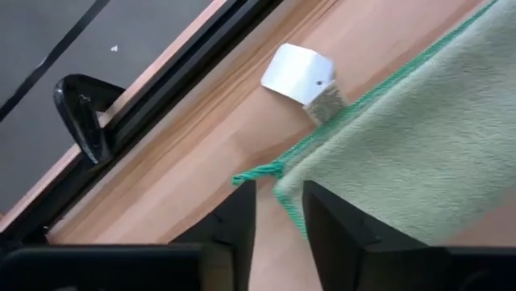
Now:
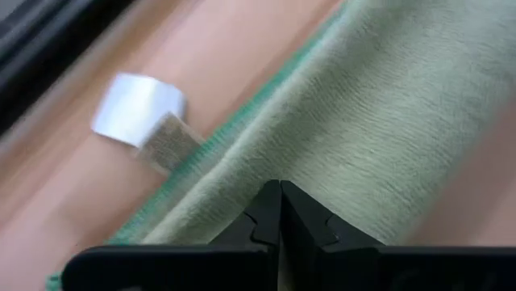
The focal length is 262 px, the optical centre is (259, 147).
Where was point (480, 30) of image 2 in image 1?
out of view
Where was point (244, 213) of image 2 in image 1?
on the gripper
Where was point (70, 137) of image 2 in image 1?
[245, 87]
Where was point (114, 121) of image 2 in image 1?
[278, 81]
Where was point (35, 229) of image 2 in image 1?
[219, 145]
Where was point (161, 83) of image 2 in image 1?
[319, 56]
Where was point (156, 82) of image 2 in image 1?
[314, 55]
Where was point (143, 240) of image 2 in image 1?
[295, 166]
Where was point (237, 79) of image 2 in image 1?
[379, 59]
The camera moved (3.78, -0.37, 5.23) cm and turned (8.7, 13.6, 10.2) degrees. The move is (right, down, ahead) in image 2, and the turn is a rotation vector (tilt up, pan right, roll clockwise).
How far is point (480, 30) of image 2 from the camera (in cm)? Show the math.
Match in image 1: out of view, so can't triangulate
Estimated depth ≈ 11.5 cm
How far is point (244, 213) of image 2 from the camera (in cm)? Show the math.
Match in image 1: it moves with the camera, so can't triangulate
Estimated depth ≈ 7.4 cm
